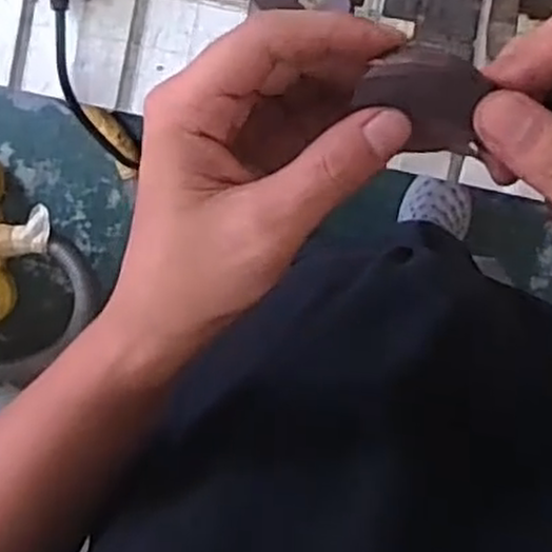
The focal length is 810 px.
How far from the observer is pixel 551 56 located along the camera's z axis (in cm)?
25.3

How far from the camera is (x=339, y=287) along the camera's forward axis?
437mm

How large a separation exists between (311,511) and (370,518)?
0.82 inches

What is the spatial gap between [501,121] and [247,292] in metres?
0.097

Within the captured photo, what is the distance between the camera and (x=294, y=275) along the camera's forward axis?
0.469 m

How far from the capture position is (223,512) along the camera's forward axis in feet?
1.037

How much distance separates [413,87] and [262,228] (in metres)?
0.065

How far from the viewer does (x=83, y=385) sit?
0.313 m

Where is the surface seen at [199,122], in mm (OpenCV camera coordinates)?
(-25, -49, 256)

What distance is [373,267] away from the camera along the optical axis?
0.443 metres

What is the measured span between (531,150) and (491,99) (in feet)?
0.065

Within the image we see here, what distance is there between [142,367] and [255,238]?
74mm

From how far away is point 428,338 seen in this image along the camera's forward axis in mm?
394

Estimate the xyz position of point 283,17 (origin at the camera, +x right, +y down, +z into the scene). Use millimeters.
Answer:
(3, -80, 244)

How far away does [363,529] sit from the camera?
0.951ft

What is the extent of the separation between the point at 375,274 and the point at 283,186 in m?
0.189

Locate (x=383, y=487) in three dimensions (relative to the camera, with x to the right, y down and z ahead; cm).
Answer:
(3.9, 7.7, 30.7)

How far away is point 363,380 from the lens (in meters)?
0.367
